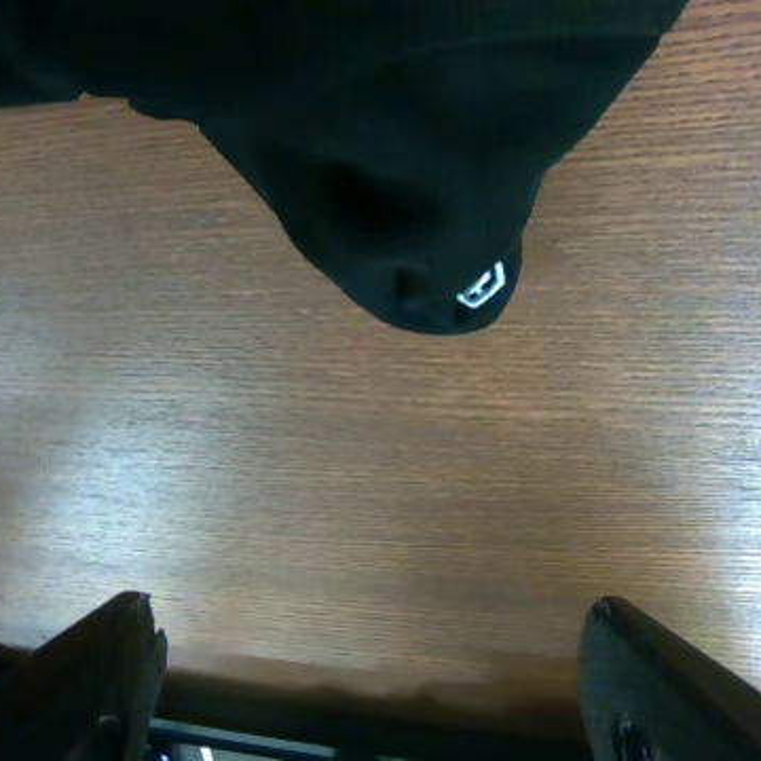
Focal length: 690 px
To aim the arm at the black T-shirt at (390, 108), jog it 0 cm to the right and 6 cm up.
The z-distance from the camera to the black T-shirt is 16 cm.
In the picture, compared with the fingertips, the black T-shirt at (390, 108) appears higher.
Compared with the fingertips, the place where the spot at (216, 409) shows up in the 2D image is higher.
